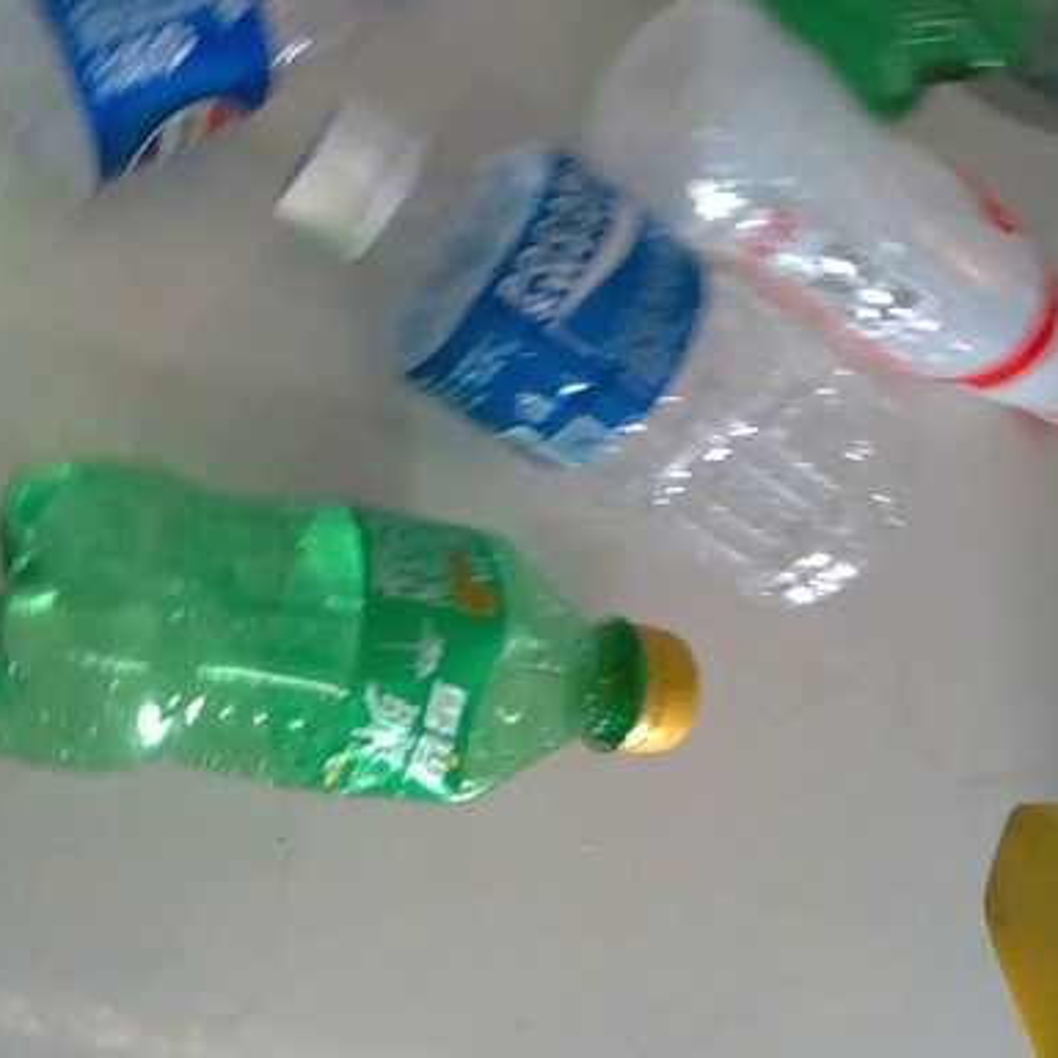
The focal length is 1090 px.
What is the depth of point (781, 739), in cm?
31.7
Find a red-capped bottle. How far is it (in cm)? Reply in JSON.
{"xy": [869, 271], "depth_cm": 27.2}
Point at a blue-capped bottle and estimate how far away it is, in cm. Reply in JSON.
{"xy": [111, 26], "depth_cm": 19.6}
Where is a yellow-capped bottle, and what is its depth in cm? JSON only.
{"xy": [304, 670], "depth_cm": 20.5}
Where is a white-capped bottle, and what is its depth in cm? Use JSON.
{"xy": [579, 340], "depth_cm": 22.4}
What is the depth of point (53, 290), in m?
0.24
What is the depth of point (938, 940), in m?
0.34
